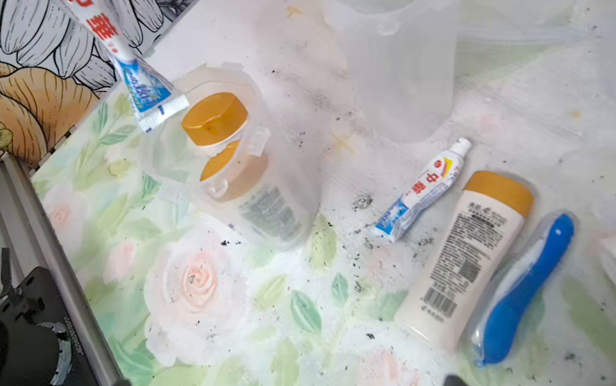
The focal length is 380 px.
camera depth of point (533, 231): 27.0 cm
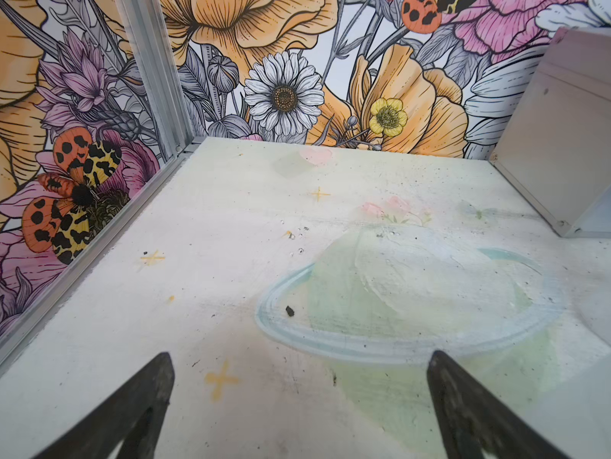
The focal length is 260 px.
camera depth of point (561, 300): 22.6 cm
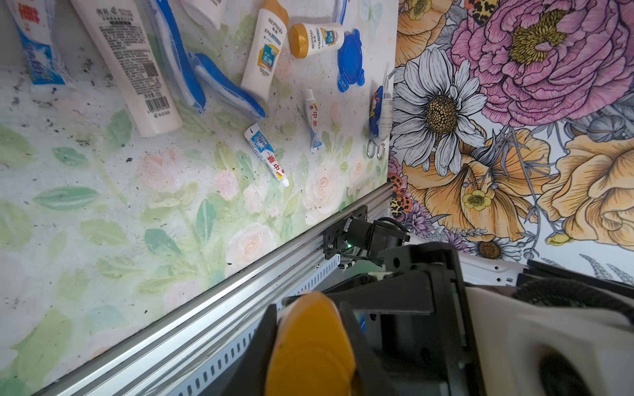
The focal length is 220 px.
camera depth of point (154, 184): 23.4 cm
